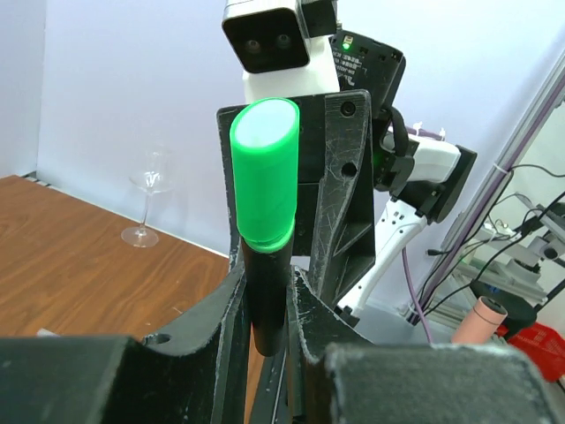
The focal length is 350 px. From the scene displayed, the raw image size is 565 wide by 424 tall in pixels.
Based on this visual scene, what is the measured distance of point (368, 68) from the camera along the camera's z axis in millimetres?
249

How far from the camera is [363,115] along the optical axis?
0.18m

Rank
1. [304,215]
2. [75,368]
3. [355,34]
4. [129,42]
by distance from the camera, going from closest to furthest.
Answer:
1. [75,368]
2. [304,215]
3. [355,34]
4. [129,42]

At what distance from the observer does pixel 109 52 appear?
76.1 cm

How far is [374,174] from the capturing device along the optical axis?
0.32 metres

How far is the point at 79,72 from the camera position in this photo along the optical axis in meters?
0.79

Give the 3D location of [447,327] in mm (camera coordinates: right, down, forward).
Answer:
(415, 293, 891)

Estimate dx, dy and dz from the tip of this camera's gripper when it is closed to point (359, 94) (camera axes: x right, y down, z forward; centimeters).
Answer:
(4.5, -8.7, 3.0)

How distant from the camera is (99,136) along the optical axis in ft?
2.76

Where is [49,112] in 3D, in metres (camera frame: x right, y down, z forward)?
(-0.585, -0.251, 0.835)

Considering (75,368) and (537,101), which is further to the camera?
(537,101)

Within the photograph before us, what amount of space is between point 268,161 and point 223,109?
13.7cm

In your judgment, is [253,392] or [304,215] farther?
[253,392]

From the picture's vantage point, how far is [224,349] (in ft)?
0.23

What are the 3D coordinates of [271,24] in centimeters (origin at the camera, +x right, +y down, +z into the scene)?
(-0.8, -9.0, 16.2)

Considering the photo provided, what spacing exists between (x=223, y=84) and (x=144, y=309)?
488 millimetres

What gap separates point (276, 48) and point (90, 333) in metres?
0.53

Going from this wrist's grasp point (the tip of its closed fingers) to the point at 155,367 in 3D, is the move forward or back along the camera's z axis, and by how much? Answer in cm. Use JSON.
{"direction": "back", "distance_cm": 10.7}

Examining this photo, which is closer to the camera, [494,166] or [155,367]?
[155,367]

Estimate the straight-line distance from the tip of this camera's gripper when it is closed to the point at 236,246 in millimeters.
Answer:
33

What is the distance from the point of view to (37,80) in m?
0.79

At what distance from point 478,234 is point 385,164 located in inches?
23.50

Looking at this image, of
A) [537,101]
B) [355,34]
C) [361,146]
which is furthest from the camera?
[537,101]

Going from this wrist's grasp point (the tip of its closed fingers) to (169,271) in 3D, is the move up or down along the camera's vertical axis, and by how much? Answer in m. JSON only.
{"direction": "down", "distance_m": 0.094}

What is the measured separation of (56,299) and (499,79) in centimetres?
89.4

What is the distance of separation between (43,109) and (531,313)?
1.90m

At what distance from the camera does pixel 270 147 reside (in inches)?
2.99
